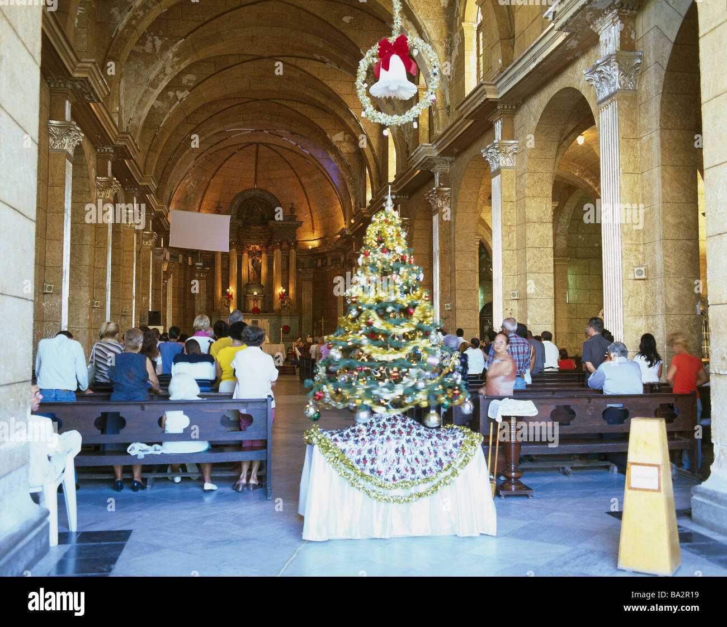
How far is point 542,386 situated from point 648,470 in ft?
15.6

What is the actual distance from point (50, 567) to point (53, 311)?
8.05 m

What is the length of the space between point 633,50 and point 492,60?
480cm

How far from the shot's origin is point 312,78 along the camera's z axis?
2319 cm

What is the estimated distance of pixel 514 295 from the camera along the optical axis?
483 inches

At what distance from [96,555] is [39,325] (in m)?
7.74

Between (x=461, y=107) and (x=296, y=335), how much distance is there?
20271 mm

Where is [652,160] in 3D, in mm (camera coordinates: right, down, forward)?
(3885, -2054, 8586)

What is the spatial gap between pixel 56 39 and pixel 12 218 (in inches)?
298

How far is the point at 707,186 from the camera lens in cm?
491

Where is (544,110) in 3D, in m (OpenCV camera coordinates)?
(3.24, -3.63, 11.42)

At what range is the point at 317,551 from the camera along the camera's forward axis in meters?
4.39

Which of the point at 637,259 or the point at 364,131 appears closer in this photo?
the point at 637,259

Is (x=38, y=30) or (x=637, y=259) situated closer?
(x=38, y=30)

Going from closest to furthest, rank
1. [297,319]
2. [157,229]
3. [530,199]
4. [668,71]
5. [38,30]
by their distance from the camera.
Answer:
[38,30] → [668,71] → [530,199] → [157,229] → [297,319]

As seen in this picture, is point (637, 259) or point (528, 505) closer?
point (528, 505)

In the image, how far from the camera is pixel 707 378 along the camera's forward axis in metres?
7.52

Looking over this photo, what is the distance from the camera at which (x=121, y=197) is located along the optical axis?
19953mm

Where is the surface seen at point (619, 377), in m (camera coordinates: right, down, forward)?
(2.77, 0.69, 6.89)

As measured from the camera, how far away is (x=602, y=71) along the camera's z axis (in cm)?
882

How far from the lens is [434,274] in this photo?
56.0 ft

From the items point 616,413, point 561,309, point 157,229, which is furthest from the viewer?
point 157,229

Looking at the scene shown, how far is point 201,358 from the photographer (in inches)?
296
